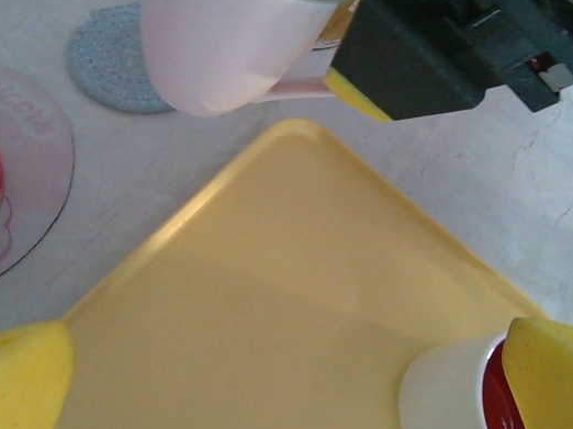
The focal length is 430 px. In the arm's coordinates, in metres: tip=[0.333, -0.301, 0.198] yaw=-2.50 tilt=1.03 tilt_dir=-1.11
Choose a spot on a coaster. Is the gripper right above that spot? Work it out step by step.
Coaster: at (33, 153)
Going straight down, the gripper lands at: (197, 405)
Error right in the image ≈ -0.119 m
Error up in the image ≈ 0.140 m
Image right, in the arm's axes = (cos(yaw), sin(yaw)) = (cos(-2.50), sin(-2.50)) = (-0.801, -0.598)
Image up, in the arm's axes = (-sin(yaw), cos(yaw)) = (0.598, -0.801)
Move = error right × image right + error up × image up = -0.119 × (-0.801, -0.598) + 0.140 × (0.598, -0.801) = (0.179, -0.041) m
Goal = tip + move = (0.333, -0.301) + (0.179, -0.041) = (0.512, -0.342) m
Distance to move = √(0.179² + (-0.041)²) = 0.184 m
Lined up (within 0.02 m)? 0.184 ≥ 0.02, so no
